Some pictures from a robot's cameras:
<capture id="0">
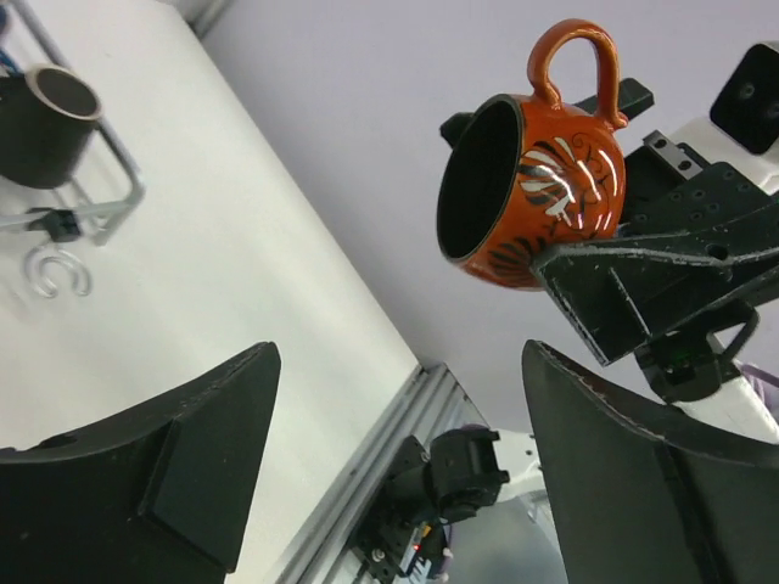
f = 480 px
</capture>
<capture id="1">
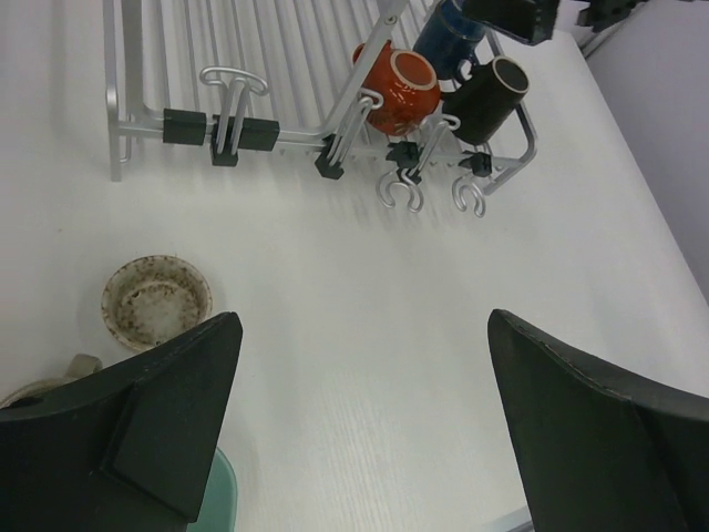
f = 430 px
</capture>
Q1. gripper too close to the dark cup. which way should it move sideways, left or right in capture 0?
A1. right

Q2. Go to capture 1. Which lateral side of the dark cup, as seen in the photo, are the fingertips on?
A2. left

